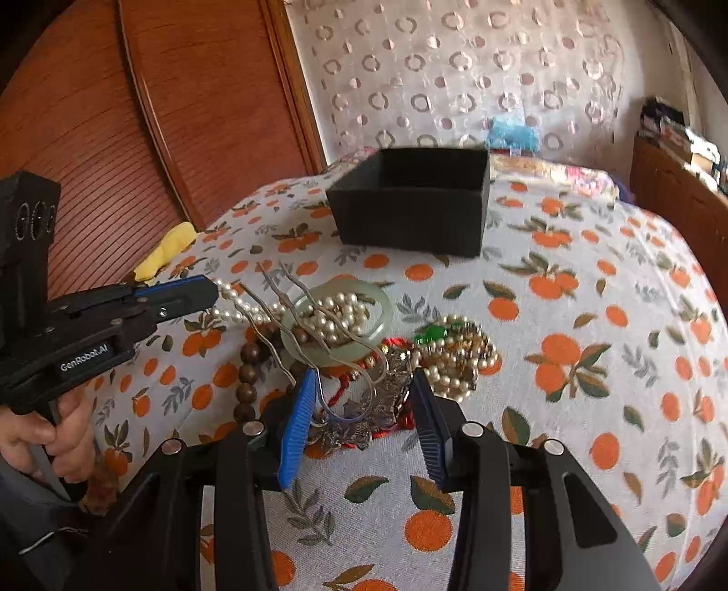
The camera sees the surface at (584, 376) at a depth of 121 millimetres.
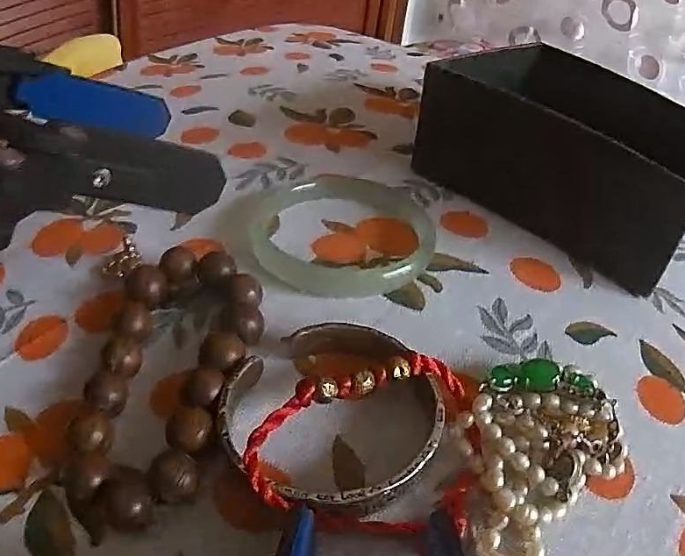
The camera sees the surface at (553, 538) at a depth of 121 millimetres.
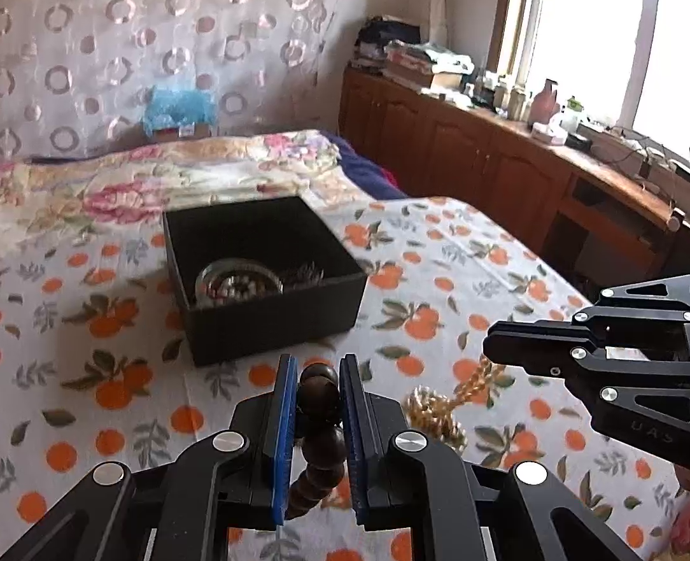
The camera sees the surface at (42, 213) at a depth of 851 millimetres.
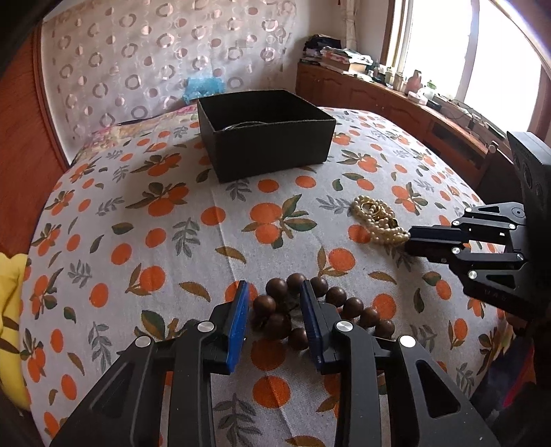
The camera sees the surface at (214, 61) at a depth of 1380 millimetres.
